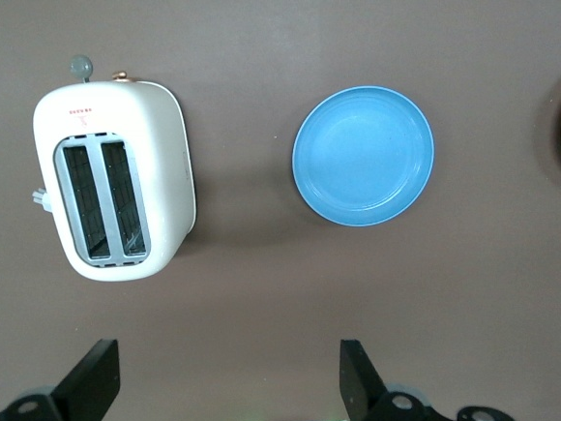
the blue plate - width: 7.7 inches
